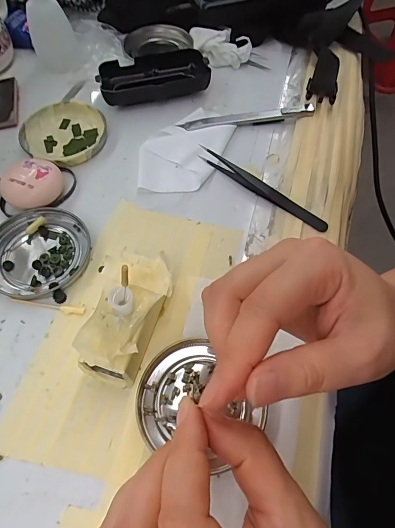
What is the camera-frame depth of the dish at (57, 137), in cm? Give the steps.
Edges: (18, 133), (107, 133)
Physical size across the view ≈ 8.4 cm
Apparent size = 107 - 18 = 89 px
Focal length ≈ 370 px
Distance = focal length * physical size / apparent size = 370 * 8.4 / 89 = 34.9 cm
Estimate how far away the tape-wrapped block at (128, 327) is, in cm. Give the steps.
Edges: (161, 253), (110, 382)
Physical size across the view ≈ 9.2 cm
Apparent size = sqrt((161 - 110)^2 + (382 - 253)^2) = 139 px
Distance = focal length * physical size / apparent size = 370 * 9.2 / 139 = 24.5 cm
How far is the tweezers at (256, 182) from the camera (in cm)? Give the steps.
Edges: (200, 146), (328, 229)
Physical size across the view ≈ 13.1 cm
Apparent size = sqrt((328 - 200)^2 + (229 - 146)^2) = 153 px
Distance = focal length * physical size / apparent size = 370 * 13.1 / 153 = 31.7 cm
